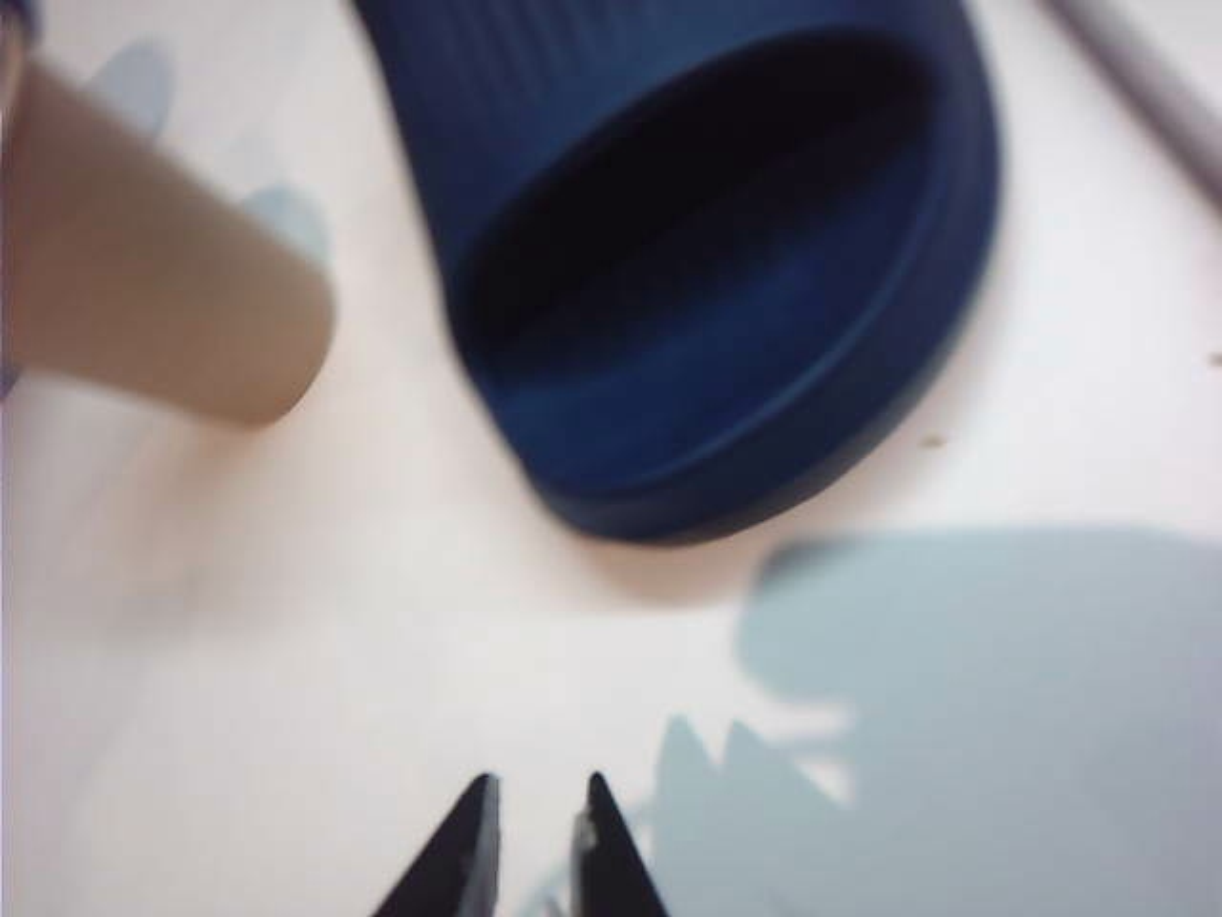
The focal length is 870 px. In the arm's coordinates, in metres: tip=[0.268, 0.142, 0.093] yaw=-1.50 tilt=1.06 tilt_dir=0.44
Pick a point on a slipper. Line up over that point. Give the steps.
Slipper: at (711, 211)
Going straight down, the gripper lands at: (776, 809)
Offset right in the picture ~ 0.002 m
Offset up in the picture ~ 0.104 m
Picture right, in the arm's axes = (cos(yaw), sin(yaw)) = (cos(-1.50), sin(-1.50)) = (0.071, -0.997)
Picture up, in the arm's axes = (-sin(yaw), cos(yaw)) = (0.997, 0.071)
Move = offset right * picture right + offset up * picture up = 0.002 * (0.071, -0.997) + 0.104 * (0.997, 0.071) = (0.104, 0.005) m
New position = tip + move = (0.268, 0.142) + (0.104, 0.005) = (0.372, 0.147) m
Length of the move = sqrt(0.104**2 + 0.005**2) = 0.104 m
Lined up already (within 0.02 m)? 0.104 >= 0.02, so no
